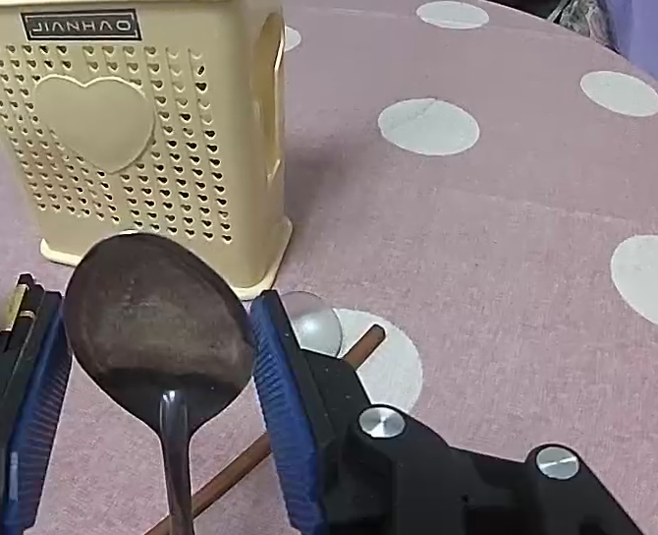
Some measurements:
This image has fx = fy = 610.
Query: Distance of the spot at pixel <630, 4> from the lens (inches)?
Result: Roughly 24.7 in
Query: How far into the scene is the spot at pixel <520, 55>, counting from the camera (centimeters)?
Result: Roughly 47.2 cm
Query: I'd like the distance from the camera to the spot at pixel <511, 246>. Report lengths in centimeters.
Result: Roughly 31.8 cm
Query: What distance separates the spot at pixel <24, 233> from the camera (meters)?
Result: Roughly 0.323 m
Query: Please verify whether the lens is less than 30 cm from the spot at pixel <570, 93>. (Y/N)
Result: N
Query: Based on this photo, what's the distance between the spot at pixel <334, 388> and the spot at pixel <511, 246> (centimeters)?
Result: Roughly 24.4 cm
